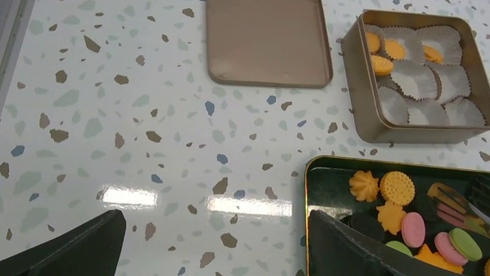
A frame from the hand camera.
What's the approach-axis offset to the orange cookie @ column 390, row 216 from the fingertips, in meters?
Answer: 0.139 meters
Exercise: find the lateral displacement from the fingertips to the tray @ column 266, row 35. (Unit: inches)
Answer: right: 2.4 inches
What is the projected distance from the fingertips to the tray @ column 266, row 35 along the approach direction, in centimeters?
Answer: 38.4 centimeters
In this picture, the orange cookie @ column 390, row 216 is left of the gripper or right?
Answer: right
